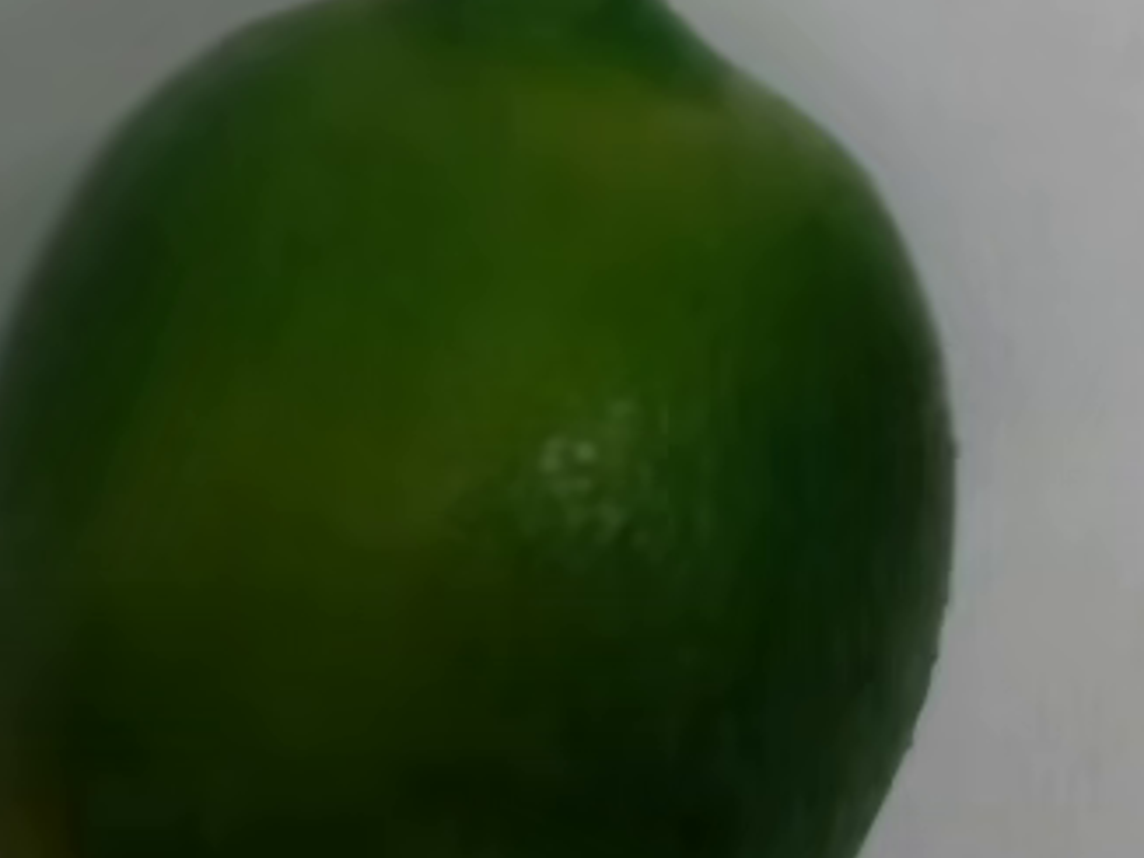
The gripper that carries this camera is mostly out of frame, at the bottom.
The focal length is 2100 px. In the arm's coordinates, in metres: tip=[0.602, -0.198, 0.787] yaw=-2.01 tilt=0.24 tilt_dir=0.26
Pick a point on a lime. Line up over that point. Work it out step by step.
Lime: at (456, 541)
Spot straight below the gripper: (517, 845)
Offset right in the image ≈ -0.004 m
Offset up in the image ≈ 0.017 m
Image right, in the arm's axes = (cos(yaw), sin(yaw)) = (cos(-2.01), sin(-2.01)) = (-0.425, -0.905)
Image up, in the arm's axes = (-sin(yaw), cos(yaw)) = (0.905, -0.425)
Move = offset right × image right + offset up × image up = -0.004 × (-0.425, -0.905) + 0.017 × (0.905, -0.425) = (0.017, -0.004) m
New position = tip + move = (0.602, -0.198) + (0.017, -0.004) = (0.619, -0.202) m
Length of the move = √(0.017² + (-0.004)²) = 0.017 m
Lined up before the move (within 0.02 m)? 0.017 < 0.02, so yes
